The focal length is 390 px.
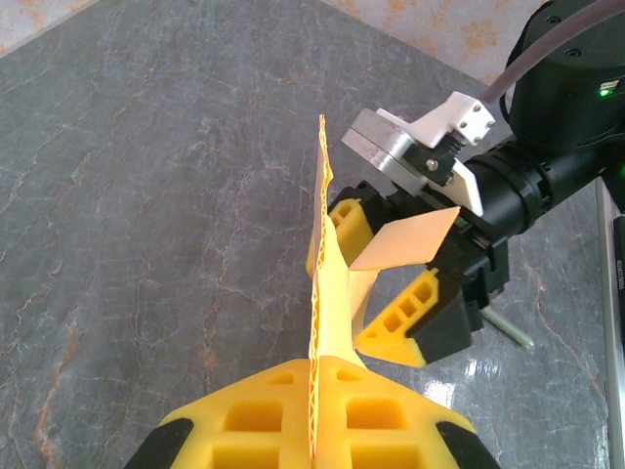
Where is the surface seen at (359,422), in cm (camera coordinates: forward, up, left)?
(7.2, -3.5, -1.0)

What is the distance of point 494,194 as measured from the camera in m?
0.233

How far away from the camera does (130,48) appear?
0.452 metres

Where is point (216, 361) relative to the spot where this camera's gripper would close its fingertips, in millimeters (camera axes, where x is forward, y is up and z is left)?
(207, -64, 73)

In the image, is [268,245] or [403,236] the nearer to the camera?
[403,236]

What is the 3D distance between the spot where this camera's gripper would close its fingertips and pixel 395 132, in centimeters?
13.5

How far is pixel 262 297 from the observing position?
1.105 feet

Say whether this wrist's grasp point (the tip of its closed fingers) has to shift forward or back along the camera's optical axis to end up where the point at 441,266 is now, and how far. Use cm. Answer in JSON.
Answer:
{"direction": "forward", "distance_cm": 11.3}

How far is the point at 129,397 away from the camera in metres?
0.274

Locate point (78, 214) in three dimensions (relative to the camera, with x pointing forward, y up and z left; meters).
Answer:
(0.333, 0.018, 0.200)

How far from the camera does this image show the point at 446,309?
0.197 metres

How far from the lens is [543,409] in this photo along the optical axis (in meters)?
0.349

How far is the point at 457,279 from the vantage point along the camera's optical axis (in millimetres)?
199

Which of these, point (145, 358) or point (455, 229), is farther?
point (145, 358)

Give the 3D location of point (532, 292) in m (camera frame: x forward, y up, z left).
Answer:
(0.415, -0.062, -0.245)

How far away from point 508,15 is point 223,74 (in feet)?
1.395

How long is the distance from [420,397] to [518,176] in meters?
0.206

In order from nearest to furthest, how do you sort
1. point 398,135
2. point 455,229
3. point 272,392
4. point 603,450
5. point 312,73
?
point 272,392 < point 398,135 < point 455,229 < point 603,450 < point 312,73

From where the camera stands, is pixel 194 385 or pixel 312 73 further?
pixel 312 73

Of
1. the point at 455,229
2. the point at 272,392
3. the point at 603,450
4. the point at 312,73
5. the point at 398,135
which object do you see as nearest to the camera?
the point at 272,392

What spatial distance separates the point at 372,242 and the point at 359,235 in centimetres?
7.4

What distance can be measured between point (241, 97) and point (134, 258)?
236 mm

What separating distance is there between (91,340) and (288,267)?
16.9cm

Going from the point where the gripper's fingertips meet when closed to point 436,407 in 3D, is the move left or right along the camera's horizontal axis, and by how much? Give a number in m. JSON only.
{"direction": "right", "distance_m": 0.021}

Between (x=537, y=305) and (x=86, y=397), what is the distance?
1.402 feet

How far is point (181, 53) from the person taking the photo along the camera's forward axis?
469mm

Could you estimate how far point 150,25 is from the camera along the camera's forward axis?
0.480 meters
